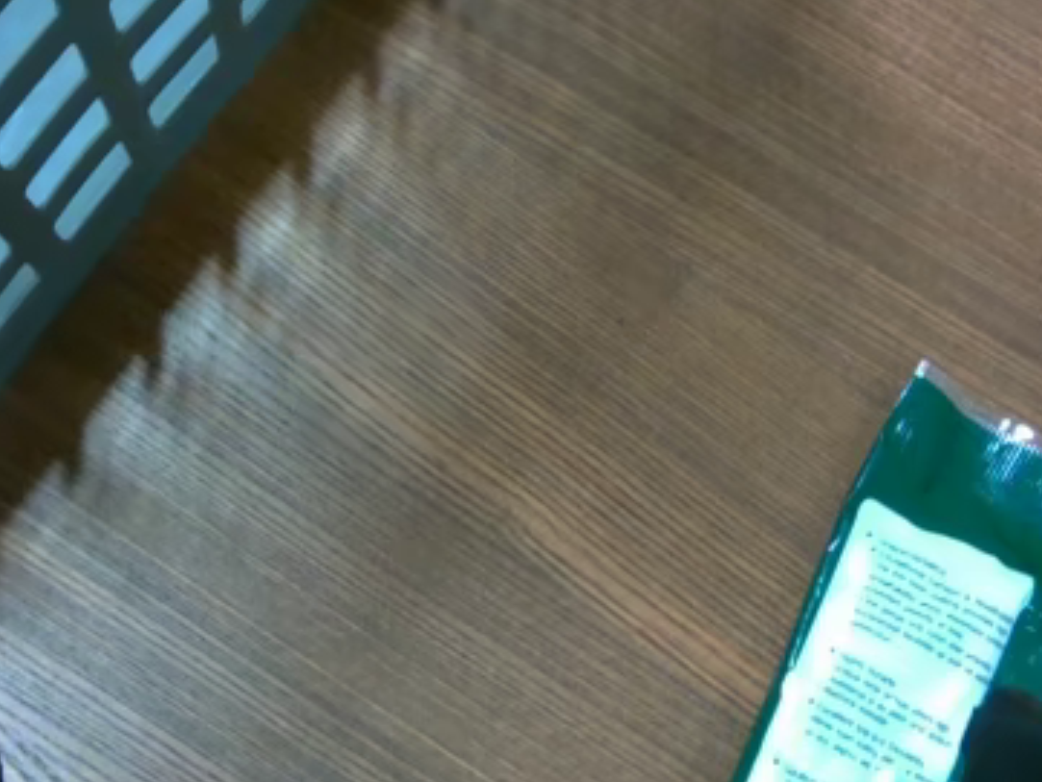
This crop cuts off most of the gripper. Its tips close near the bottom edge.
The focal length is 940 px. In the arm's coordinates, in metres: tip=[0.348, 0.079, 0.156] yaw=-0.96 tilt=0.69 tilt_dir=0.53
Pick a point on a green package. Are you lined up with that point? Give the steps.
Green package: pixel (1014, 575)
Spot straight below the gripper: (440, 673)
Offset right in the image ~ 0.162 m
Offset up in the image ~ 0.028 m
Image right, in the arm's axes = (cos(yaw), sin(yaw)) = (cos(-0.96), sin(-0.96)) = (0.574, -0.819)
Image up, in the arm's axes = (-sin(yaw), cos(yaw)) = (0.819, 0.574)
Move = offset right * image right + offset up * image up = 0.162 * (0.574, -0.819) + 0.028 * (0.819, 0.574) = (0.116, -0.117) m
Goal = tip + move = (0.348, 0.079) + (0.116, -0.117) = (0.464, -0.038) m
Length of the move = sqrt(0.116**2 + (-0.117)**2) = 0.165 m
Lined up (within 0.02 m)? 0.165 >= 0.02, so no
